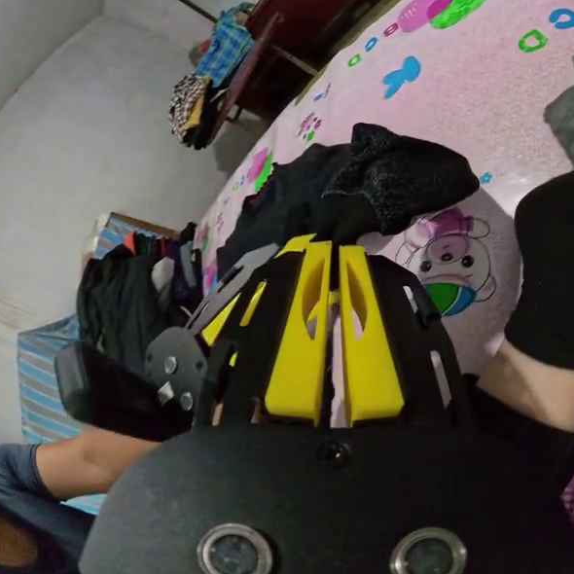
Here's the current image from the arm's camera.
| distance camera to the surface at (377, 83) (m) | 0.43 |
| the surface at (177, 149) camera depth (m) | 2.56 |
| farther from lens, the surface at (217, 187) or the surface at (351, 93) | surface at (217, 187) |
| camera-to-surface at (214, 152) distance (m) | 2.78 |
